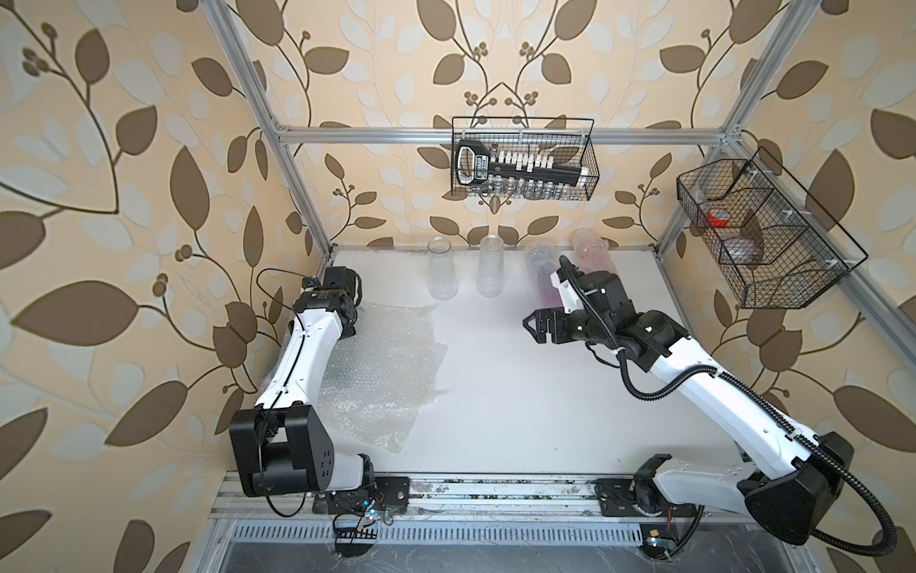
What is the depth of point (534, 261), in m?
1.083
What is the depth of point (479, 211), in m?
1.146
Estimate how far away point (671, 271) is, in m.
1.225
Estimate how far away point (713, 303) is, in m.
1.009
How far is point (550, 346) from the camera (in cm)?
98.9
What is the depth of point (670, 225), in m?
1.174
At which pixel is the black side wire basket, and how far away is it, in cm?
(754, 220), 81.6 cm
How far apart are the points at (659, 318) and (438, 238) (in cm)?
61.4
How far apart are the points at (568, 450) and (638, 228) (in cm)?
77.0
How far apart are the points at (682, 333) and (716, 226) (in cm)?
48.8
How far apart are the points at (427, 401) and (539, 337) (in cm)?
36.6
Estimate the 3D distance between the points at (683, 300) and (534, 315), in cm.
74.1
